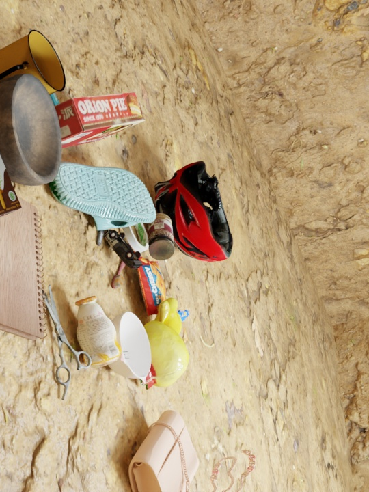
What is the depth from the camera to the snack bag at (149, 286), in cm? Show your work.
Opposite edges: (143, 257), (156, 313)
True size across the line of sight ≈ 11.8 cm
Size in the image = √((156 - 143)² + (313 - 257)²) = 57 px
Focal length ≈ 630 px
Depth = focal length × true size / size in the image = 630 × 11.8 / 57 = 130.4 cm
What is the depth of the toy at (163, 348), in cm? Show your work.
Opposite edges: (166, 298), (167, 387)
True size across the line of sight ≈ 16.8 cm
Size in the image = √((167 - 166)² + (387 - 298)²) = 89 px
Depth = focal length × true size / size in the image = 630 × 16.8 / 89 = 118.9 cm
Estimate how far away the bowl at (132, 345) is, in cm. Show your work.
Opposite edges: (134, 313), (127, 377)
True size across the line of sight ≈ 11.0 cm
Size in the image = √((134 - 127)² + (377 - 313)²) = 64 px
Depth = focal length × true size / size in the image = 630 × 11.0 / 64 = 108.3 cm
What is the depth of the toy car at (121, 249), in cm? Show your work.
Opposite edges: (107, 229), (138, 267)
True size across the line of sight ≈ 9.4 cm
Size in the image = √((138 - 107)² + (267 - 229)²) = 49 px
Depth = focal length × true size / size in the image = 630 × 9.4 / 49 = 120.9 cm
